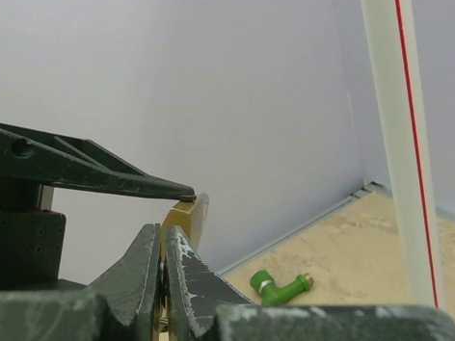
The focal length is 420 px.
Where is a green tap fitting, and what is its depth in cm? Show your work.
Pixel: (277, 296)
Edge pixels: (253, 287), (310, 287)
Size in the image = 310 − 253 = 57 px
Actual size ≈ 9.5 cm
Depth = focal length × actual size / size in the image = 420 × 9.5 / 57 = 70.0 cm
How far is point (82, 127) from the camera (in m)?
0.712
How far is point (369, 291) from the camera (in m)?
0.655
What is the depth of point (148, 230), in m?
0.134
